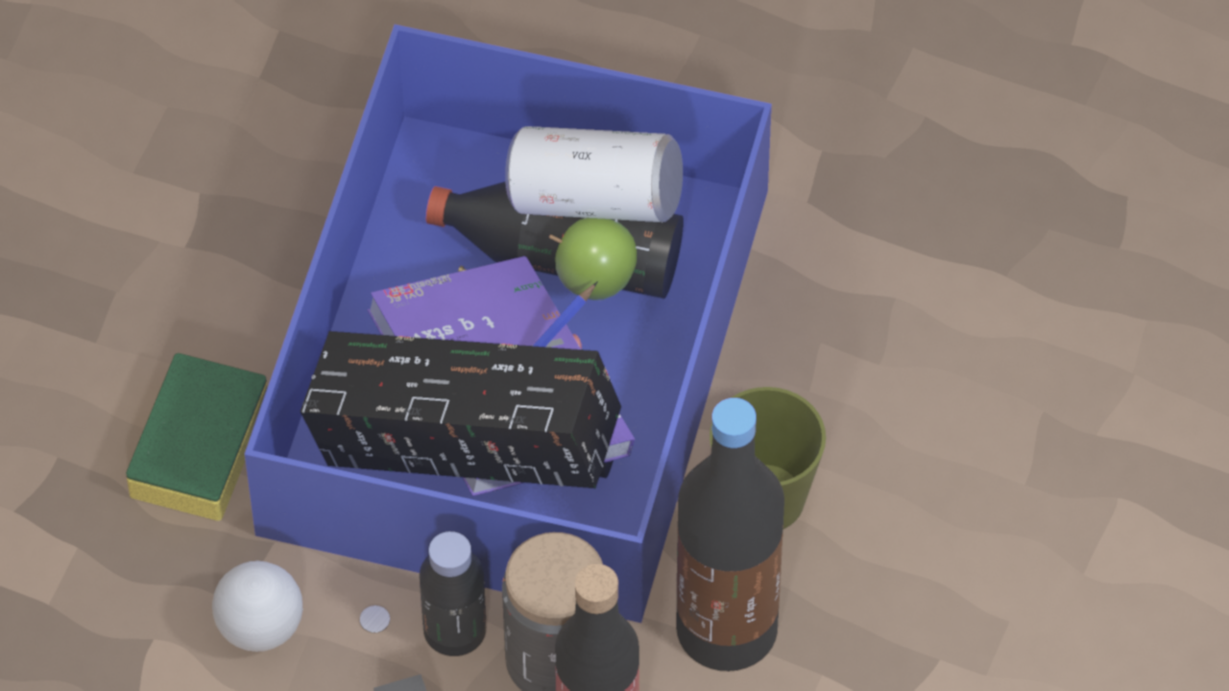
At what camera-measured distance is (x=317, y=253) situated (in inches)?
147.49

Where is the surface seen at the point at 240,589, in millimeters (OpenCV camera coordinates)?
(-274, 179, 3656)

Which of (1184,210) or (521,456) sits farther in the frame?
(1184,210)

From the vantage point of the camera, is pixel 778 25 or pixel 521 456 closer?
pixel 521 456

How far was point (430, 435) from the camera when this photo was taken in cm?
363.1

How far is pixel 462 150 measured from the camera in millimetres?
3937

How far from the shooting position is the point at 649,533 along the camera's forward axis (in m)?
3.645

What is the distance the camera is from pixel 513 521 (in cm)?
363.4

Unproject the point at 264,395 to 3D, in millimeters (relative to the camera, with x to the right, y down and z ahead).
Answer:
(-266, 38, 3796)

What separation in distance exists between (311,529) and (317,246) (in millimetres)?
214

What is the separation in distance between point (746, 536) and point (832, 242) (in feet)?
1.407

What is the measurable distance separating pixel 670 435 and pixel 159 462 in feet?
1.290

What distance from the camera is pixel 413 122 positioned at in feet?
12.965

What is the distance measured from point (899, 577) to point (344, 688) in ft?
1.388

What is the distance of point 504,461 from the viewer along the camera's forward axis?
143.05 inches

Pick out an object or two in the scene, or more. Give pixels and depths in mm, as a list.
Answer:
- bottle [729, 548]: 3537 mm
- box [462, 409]: 3615 mm

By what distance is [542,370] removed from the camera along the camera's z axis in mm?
3617
